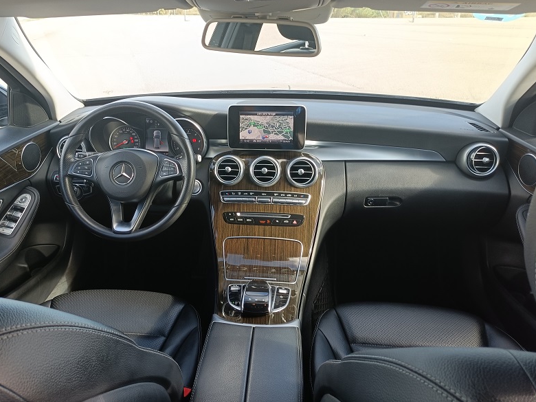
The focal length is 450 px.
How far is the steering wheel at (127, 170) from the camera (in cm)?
121.0
